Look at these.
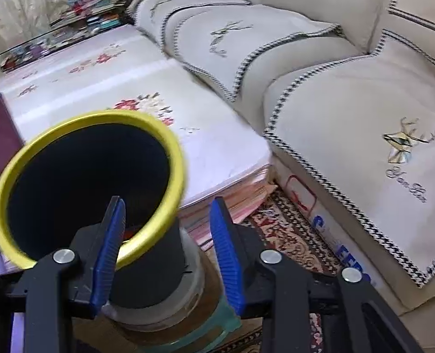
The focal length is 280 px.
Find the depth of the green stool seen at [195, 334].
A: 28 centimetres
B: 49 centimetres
B
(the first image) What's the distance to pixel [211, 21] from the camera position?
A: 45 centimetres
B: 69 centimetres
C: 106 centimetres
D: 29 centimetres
C
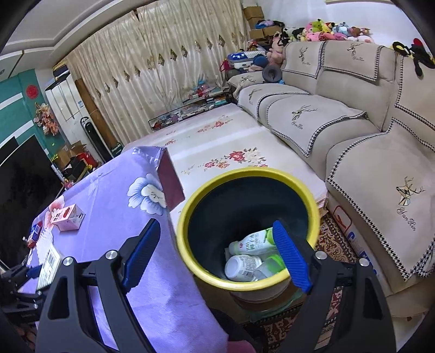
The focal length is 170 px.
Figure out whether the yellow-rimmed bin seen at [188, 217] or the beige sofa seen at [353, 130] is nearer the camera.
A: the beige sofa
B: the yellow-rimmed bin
B
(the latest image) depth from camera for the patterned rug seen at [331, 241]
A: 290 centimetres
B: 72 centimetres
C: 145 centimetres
B
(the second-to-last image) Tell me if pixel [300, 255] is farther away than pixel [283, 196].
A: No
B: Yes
A
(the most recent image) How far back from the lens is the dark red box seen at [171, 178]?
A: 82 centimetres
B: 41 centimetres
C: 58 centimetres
C
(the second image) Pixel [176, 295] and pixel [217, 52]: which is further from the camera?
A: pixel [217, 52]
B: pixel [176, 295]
A
